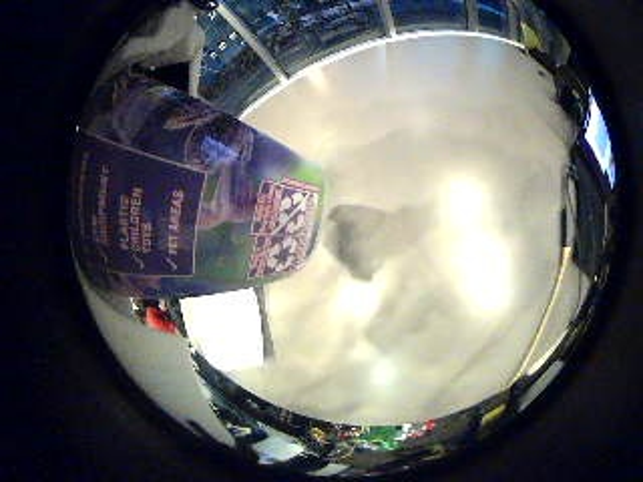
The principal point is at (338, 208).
**Question:** Which one is farther, camera-wise: point (439, 298) or point (402, 79)?
**Answer:** Point (402, 79).

**Question:** What distance separates point (272, 308) from the camera? No need to be exact.
**Answer:** Approx. 217mm.

**Question:** Let me know the depth of point (463, 229). No need to be exact.
**Answer:** Approx. 157mm.

**Question:** In three-dimensional space, how far apart are point (402, 79) and point (463, 229)? No need to be exact.
**Answer:** Approx. 335mm.

**Question:** Checking: how far is point (404, 127) from my camera right now? No need to be exact.
**Answer:** Approx. 229mm.

**Question:** What's the camera's distance to point (354, 250)? No need to be exact.
**Answer:** Approx. 201mm.

**Question:** Tell me the distance from the viewpoint to point (308, 324). No need to be exact.
**Answer:** Approx. 188mm.

